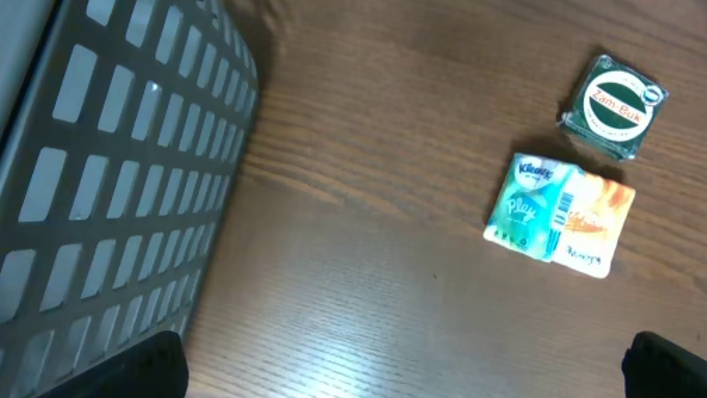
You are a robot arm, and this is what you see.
> Which is the closer of the two, the grey lattice-walled plastic basket or the dark green round-labelled Zam-Buk tin? Answer in a sentence.
Of the two, the grey lattice-walled plastic basket and the dark green round-labelled Zam-Buk tin, the one nearest the camera is the grey lattice-walled plastic basket.
> Does the dark green round-labelled Zam-Buk tin measure less than 130 millimetres from side to side? Reply YES or NO.
YES
> What is the distance between the dark green round-labelled Zam-Buk tin near (619, 98) and the grey lattice-walled plastic basket near (104, 91), measured point to point? Reply in plain English.
Straight-line distance, the dark green round-labelled Zam-Buk tin near (619, 98) to the grey lattice-walled plastic basket near (104, 91): 345 millimetres.
